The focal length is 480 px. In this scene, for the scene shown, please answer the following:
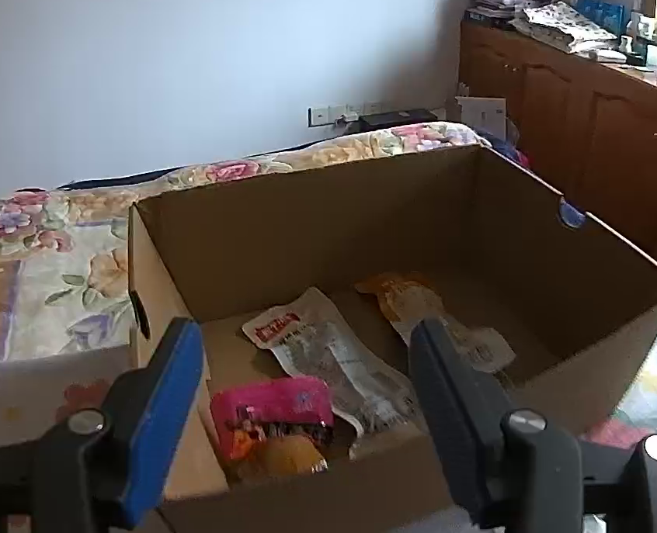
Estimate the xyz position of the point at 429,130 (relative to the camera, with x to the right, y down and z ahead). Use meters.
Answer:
(0.294, -0.385, 1.313)

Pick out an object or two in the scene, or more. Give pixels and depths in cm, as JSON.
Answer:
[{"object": "orange-topped pouch", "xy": [421, 303], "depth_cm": 38.7}, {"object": "pink packet", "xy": [274, 404], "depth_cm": 29.3}, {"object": "open cardboard box", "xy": [312, 513], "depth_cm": 19.1}, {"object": "white pouch", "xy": [328, 351], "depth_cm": 35.3}, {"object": "cluttered wooden counter", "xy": [623, 125], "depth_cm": 131.7}]

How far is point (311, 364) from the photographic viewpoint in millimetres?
352

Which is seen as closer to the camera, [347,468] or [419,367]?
[419,367]

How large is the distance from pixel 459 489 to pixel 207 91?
1932 millimetres

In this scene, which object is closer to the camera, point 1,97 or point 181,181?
point 181,181

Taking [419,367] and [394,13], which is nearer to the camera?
[419,367]

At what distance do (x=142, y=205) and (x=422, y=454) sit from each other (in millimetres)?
254

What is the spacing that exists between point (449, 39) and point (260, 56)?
2.932 ft

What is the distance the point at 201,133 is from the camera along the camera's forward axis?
1881 millimetres

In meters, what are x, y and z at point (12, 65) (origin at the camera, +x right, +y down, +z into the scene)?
(-1.218, -0.738, 1.422)

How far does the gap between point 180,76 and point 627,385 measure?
1.83 metres

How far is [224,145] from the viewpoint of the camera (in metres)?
1.96

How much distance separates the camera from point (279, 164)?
3.883ft

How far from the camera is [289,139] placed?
203.8 centimetres

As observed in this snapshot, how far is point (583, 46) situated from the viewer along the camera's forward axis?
4.535 ft

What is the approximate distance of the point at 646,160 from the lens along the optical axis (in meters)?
1.27

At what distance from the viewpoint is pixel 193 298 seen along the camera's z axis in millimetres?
385
